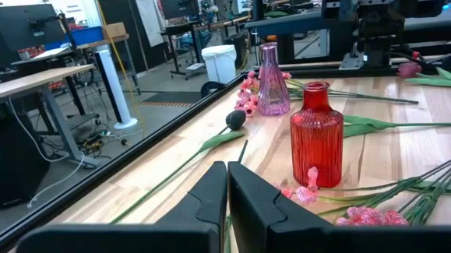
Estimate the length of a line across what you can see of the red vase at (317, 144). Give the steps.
True span ≈ 11.7 cm
Endpoints: (317, 82), (317, 184)
Span in pixels = 184 - 82 = 102 px
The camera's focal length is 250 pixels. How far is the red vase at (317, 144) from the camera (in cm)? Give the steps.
Distance from the camera = focal length · true span / span in pixels = 250 · 11.7 / 102 = 28.7 cm
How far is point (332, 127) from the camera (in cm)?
26.6
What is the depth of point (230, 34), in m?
4.96
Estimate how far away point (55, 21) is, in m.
2.90
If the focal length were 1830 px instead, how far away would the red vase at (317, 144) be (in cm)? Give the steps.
Distance from the camera = focal length · true span / span in pixels = 1830 · 11.7 / 102 = 209.9 cm
